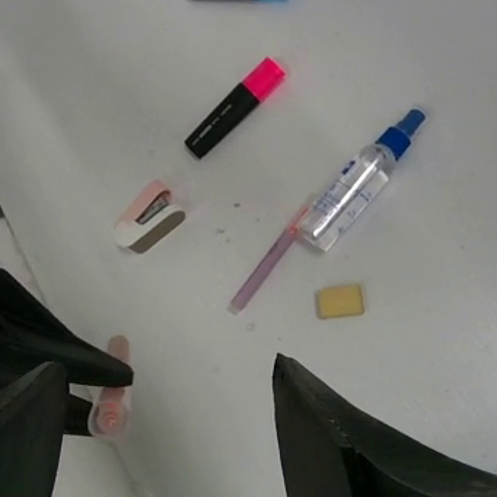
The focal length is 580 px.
<question>The gripper stays where it is. In which sideways direction in the picture should the tan eraser be moved to line up with it?</question>
<answer>Left.</answer>
<question>Looking through the camera, how would the pink-capped highlighter @ [260, 83] have to move, left/right, up/down and forward/back, to end up at the tan eraser @ [340, 300]?</question>
<answer>5.5 cm right / 19.0 cm down / 5.7 cm back.</answer>
